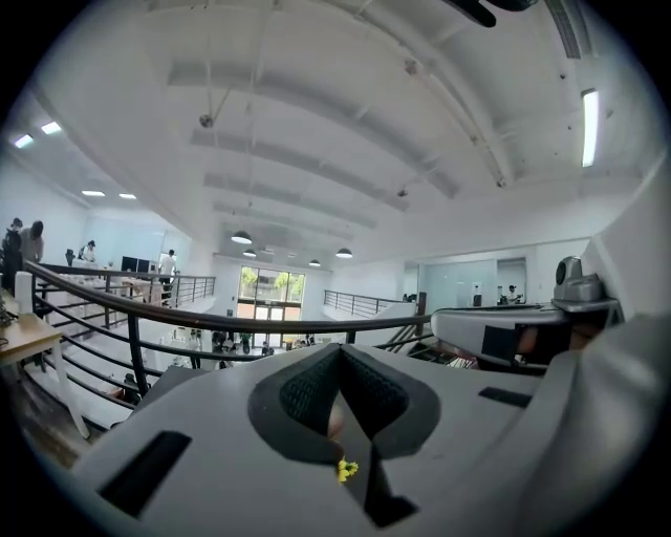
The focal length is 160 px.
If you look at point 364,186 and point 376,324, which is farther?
point 364,186

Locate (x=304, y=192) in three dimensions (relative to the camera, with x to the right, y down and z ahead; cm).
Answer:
(-80.4, -180.5, 359.3)

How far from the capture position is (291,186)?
3.40 meters

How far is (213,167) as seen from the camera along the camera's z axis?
2.62 metres

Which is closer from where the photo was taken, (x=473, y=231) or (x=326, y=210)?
(x=473, y=231)

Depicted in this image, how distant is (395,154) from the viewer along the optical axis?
226.3 cm

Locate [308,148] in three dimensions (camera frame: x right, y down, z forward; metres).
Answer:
(-0.507, -2.080, 2.378)

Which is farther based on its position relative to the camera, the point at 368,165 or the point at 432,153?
the point at 368,165

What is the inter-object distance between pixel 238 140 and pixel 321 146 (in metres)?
1.51

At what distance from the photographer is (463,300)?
2814 mm

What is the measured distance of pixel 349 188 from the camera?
3291 millimetres

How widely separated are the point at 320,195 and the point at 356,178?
1.06m

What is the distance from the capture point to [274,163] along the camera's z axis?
269.4cm

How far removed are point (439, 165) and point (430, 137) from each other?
619mm

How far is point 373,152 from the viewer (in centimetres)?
232.3

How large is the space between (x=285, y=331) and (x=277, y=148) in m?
3.04

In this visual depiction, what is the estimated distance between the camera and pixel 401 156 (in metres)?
2.29

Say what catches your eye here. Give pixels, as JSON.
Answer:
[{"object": "curved black railing", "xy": [157, 307]}]
